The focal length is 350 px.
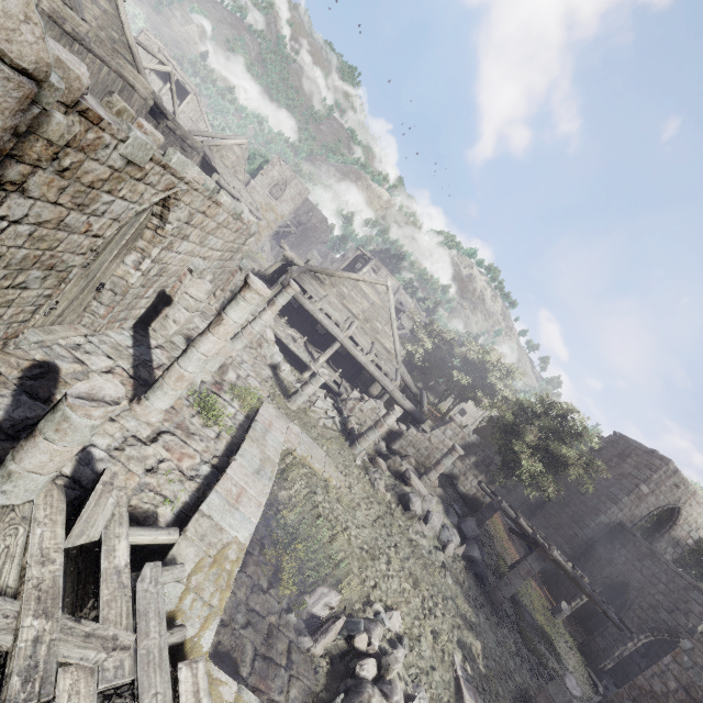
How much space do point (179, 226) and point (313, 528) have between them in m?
8.72

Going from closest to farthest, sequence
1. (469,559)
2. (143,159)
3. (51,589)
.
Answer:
(51,589) → (143,159) → (469,559)

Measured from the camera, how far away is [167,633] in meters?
4.53

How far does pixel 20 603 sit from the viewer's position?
3695mm

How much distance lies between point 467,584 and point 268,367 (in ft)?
40.0

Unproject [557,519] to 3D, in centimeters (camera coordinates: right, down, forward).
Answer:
(1359, 1105, 2319)

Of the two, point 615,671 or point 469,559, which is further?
point 615,671

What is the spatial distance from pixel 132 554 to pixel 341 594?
5562 millimetres

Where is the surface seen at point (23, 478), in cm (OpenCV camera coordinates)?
(-397, 154, 425)

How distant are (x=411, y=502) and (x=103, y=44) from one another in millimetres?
24773

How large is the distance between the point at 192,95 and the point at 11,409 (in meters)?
52.8

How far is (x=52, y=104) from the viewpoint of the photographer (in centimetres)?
342

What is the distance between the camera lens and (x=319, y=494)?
11445 mm

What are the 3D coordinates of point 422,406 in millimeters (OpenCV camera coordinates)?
(4204, 3292, 20859)

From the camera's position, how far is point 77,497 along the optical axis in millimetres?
5484

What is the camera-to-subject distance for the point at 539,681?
1256cm

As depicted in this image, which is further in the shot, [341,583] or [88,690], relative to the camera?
[341,583]

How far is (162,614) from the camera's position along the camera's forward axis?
15.1 ft

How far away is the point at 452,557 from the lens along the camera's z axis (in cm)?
1359

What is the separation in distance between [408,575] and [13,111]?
43.4ft

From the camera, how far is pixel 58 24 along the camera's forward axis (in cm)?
1452

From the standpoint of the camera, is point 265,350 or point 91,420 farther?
point 265,350

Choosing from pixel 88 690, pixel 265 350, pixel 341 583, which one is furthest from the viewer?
pixel 265 350
